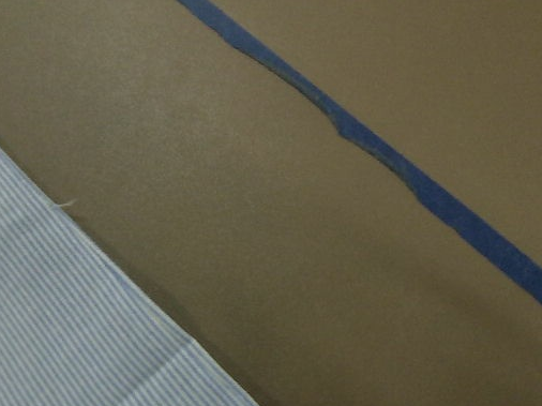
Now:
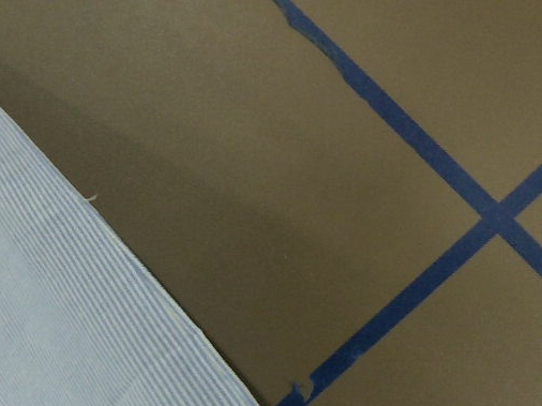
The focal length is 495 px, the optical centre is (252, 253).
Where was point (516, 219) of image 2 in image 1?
out of view
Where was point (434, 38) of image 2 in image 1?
[537, 147]
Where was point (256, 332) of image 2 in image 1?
out of view
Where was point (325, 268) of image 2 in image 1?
out of view
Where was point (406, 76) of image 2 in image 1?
[505, 195]
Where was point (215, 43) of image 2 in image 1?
[244, 158]
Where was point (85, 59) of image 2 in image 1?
[77, 179]
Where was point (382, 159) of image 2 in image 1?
[486, 308]
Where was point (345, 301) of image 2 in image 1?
out of view
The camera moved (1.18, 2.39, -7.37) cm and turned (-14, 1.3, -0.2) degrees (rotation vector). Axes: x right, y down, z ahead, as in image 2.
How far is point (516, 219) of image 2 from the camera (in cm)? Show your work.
Same point in image 1: out of view, so can't triangulate
Depth: about 23.5 cm
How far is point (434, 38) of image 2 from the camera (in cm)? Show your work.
Same point in image 1: (537, 147)
Lens distortion: small
With the camera's turn undone = (537, 147) rotated by (14, -1.3, 0.2) degrees = (547, 14)
Disparity in x = 547 - 434 = 113 px
Pixels from centre = 547 - 252 = 295 px
Depth = (focal length * move right - pixels from centre * move ahead) / disparity = (495 * 1.18 - 295 * (-7.37)) / 113 = (584.1 - (-2174.15)) / 113 = 2758.25 / 113 = 24.4 cm
